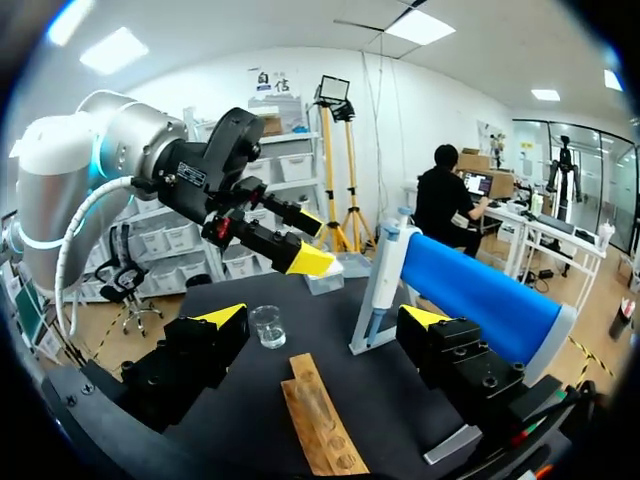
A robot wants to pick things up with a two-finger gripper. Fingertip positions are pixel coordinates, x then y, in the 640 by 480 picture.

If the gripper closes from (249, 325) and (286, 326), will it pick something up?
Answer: Yes

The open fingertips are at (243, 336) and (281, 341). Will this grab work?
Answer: No

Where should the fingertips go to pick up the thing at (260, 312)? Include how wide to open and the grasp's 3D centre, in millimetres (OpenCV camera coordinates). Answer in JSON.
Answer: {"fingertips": [[250, 330], [286, 319]], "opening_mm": 85, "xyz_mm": [-120, 199, 419]}

